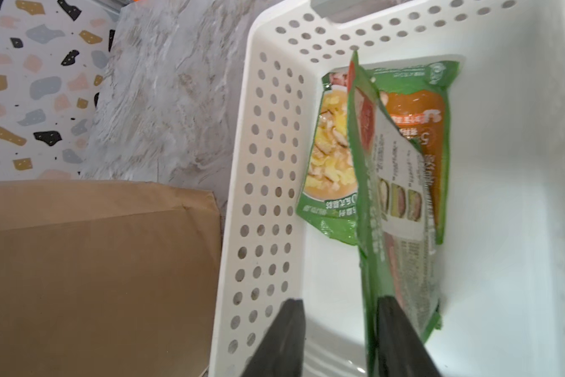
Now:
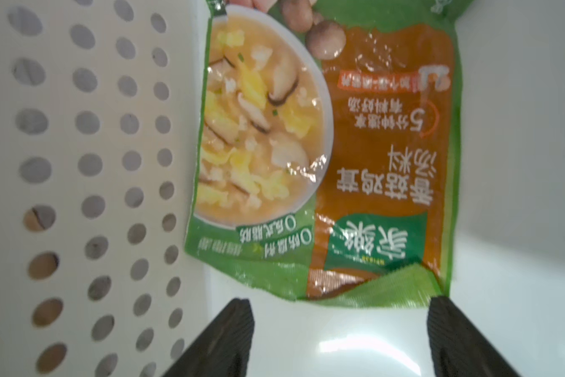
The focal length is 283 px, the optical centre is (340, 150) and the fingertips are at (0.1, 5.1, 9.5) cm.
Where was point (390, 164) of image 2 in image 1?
[409, 163]
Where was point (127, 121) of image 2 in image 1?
[282, 136]
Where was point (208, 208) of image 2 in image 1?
[311, 189]
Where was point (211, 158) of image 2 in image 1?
[315, 162]
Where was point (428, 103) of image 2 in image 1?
[430, 129]
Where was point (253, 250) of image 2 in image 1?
[332, 213]
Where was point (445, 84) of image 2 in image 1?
[438, 118]
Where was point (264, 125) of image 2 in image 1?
[345, 143]
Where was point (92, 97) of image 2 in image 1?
[273, 123]
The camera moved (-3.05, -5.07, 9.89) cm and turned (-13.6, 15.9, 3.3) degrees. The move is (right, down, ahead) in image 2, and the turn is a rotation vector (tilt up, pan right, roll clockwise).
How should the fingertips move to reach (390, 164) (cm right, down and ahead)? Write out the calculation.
Match in image 1: (409, 163)
Lens distortion: small
Without the rotation = (409, 163) rotated by (13.6, -15.9, -3.3) degrees = (328, 94)
Disparity in y = 94 − 164 = -70 px
Pixels from centre = 94 − 150 = -56 px
Depth = (focal length × move down − pixels from centre × move ahead) ÷ disparity = (283 × (-5.07) − (-56) × 9.89) ÷ (-70) = (-1434.81 − (-553.84)) ÷ (-70) = -880.97 ÷ (-70) = 12.6 cm
Right of the camera = (x − centre x) × depth ÷ focal length = (390 − 340) × 12.6 ÷ 283 = 2.2 cm
Down from the camera = (y − centre y) × depth ÷ focal length = (164 − 150) × 12.6 ÷ 283 = 0.6 cm
Offset = (right, down, depth) − fingertips = (2.2, 0.6, 12.6) − (0.1, 5.1, 9.5) = (2.1, -4.5, 3.1) cm
Between the fingers? no
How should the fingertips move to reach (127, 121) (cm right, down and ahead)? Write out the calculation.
Match in image 1: (282, 136)
Lens distortion: small
Without the rotation = (282, 136) rotated by (13.6, -15.9, -3.3) degrees = (185, 67)
Disparity in x = 185 − 127 = 58 px
Pixels from centre = 185 − 340 = -155 px
Depth = (focal length × move right − pixels from centre × move ahead) ÷ disparity = (283 × (-3.05) − (-155) × 9.89) ÷ 58 = (-863.15 − (-1532.95)) ÷ 58 = 669.8 ÷ 58 = 11.5 cm
Right of the camera = (x − centre x) × depth ÷ focal length = (127 − 340) × 11.5 ÷ 283 = -8.7 cm
Down from the camera = (y − centre y) × depth ÷ focal length = (121 − 150) × 11.5 ÷ 283 = -1.2 cm
Offset = (right, down, depth) − fingertips = (-8.7, -1.2, 11.5) − (0.1, 5.1, 9.5) = (-8.8, -6.3, 2.0) cm
Between the fingers? no
